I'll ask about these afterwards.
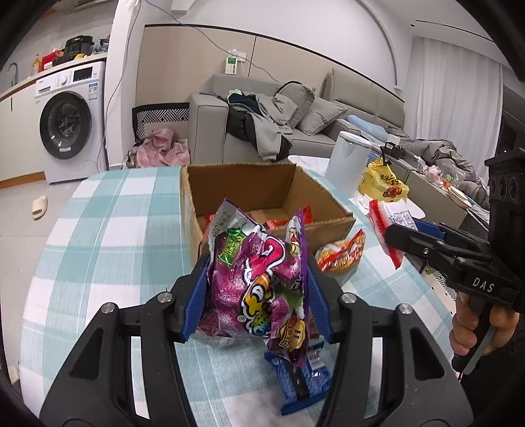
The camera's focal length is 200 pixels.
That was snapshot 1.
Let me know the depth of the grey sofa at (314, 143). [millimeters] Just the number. 1674
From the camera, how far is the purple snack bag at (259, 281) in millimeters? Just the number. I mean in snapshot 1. 98
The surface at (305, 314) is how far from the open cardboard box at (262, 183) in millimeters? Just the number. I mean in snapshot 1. 307
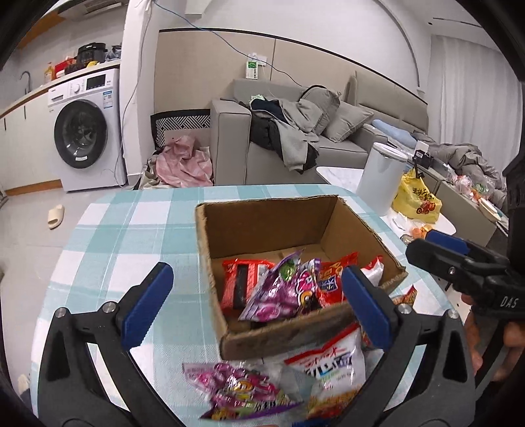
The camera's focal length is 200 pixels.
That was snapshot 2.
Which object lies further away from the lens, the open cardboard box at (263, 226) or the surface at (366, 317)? open cardboard box at (263, 226)
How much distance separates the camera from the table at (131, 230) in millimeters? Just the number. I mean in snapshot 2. 342
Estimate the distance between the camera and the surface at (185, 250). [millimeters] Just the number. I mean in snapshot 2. 325
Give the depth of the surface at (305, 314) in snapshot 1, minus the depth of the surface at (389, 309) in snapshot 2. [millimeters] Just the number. 32
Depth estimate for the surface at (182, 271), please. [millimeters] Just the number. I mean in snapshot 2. 289
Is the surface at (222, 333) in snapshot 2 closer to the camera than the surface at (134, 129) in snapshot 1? Yes.
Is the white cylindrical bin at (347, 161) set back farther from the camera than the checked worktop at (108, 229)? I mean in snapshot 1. Yes.
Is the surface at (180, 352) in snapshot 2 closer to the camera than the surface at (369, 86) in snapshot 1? Yes.
